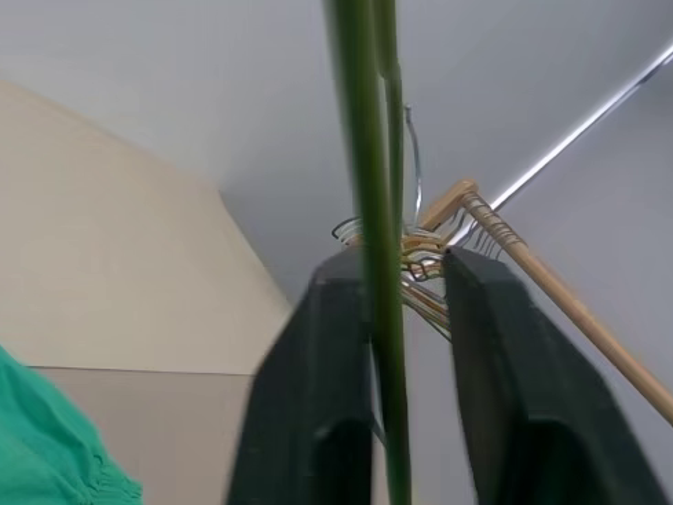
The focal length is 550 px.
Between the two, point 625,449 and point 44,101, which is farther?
point 44,101

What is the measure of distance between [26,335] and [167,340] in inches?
5.55

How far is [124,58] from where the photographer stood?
62.5cm

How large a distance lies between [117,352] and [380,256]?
15.00 inches

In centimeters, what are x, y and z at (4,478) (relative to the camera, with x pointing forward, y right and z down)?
(25.1, -15.1, 10.3)

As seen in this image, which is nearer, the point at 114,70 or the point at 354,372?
the point at 354,372

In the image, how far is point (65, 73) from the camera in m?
0.600

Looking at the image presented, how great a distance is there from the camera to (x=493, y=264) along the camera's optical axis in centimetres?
8.4

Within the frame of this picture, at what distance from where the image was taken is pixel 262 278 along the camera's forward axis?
2.668 ft

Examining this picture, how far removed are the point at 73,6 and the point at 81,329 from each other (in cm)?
35.6

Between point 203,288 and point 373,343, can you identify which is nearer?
point 373,343

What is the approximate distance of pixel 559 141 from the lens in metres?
1.433

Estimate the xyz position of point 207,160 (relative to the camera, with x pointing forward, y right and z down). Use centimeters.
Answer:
(81.7, -19.4, -13.8)

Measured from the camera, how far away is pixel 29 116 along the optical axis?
1.918 ft

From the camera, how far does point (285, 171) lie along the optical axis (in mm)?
940

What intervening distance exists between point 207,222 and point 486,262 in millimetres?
748

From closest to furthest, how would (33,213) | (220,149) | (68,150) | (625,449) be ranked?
(625,449) < (33,213) < (68,150) < (220,149)

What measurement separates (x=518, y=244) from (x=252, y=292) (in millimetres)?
372

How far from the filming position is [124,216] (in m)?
0.593

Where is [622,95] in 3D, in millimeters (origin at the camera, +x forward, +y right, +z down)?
(1428, 778, -427)

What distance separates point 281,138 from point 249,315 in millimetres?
329

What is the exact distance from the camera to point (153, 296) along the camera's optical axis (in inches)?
20.36

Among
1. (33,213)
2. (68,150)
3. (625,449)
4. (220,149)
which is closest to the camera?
(625,449)
